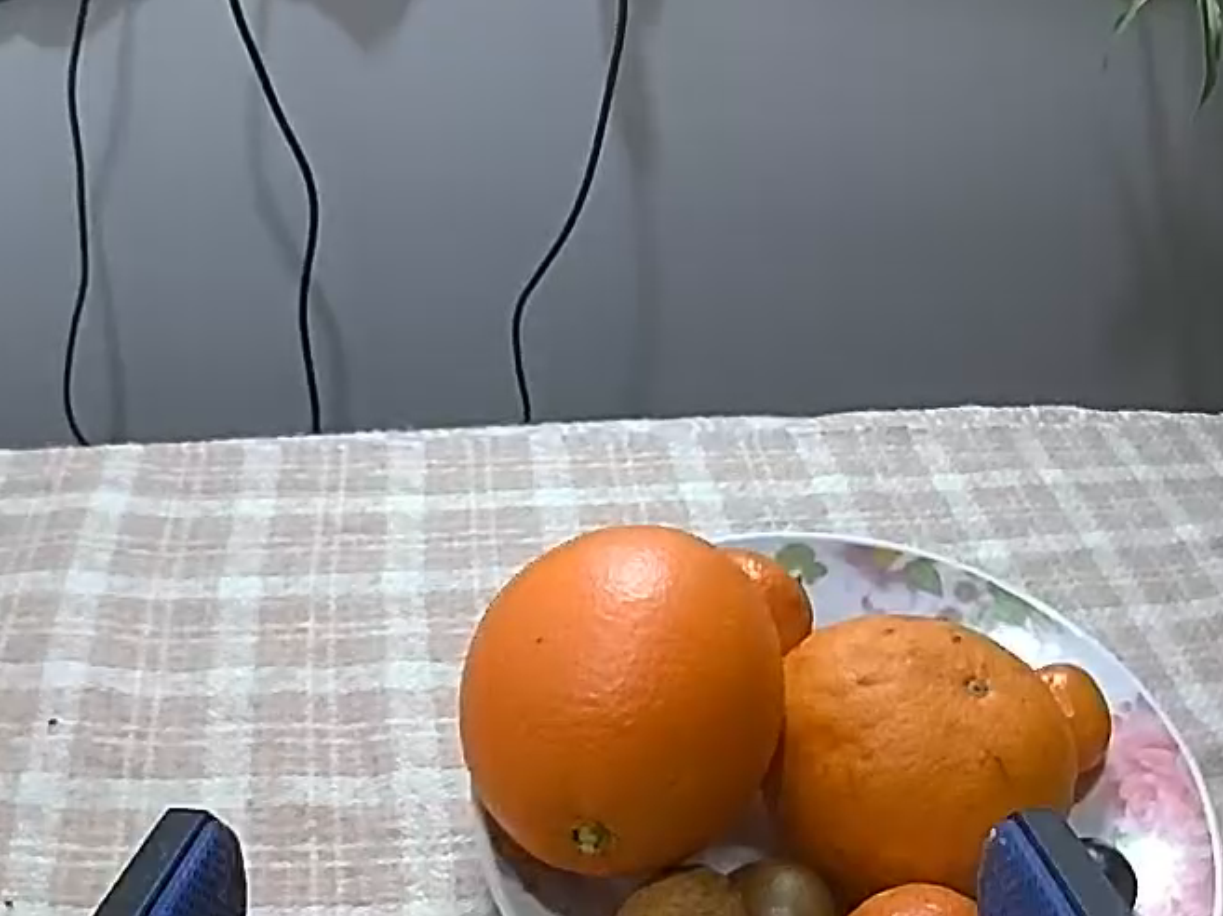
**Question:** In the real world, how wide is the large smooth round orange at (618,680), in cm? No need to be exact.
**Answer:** 6cm

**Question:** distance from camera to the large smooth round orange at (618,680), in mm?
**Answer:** 206mm

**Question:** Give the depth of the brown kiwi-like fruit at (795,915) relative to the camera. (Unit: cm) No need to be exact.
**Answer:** 22cm

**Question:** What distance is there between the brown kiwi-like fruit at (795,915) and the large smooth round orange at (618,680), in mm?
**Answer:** 62mm

